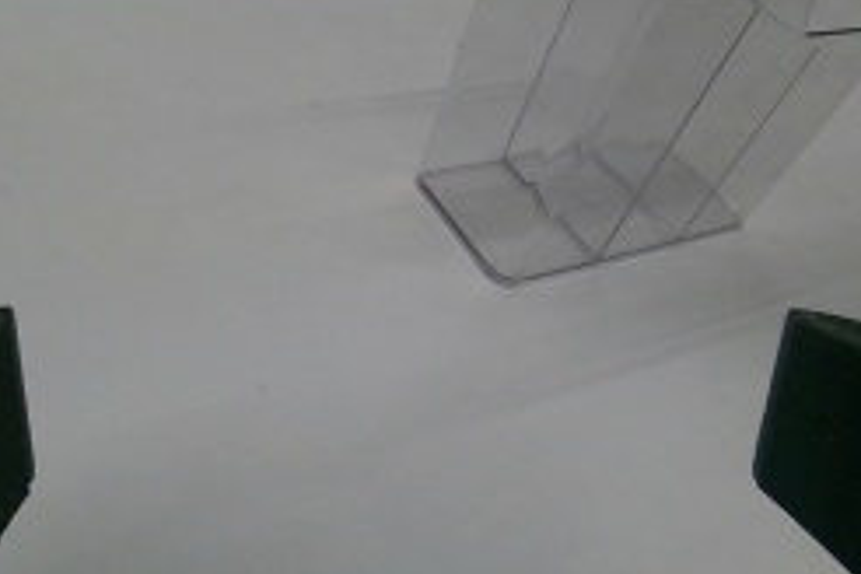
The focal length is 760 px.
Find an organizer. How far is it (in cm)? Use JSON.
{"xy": [670, 43], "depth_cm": 19.1}
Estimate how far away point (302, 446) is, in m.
0.19
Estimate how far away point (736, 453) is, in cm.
22.1
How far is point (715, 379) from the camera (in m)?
0.24
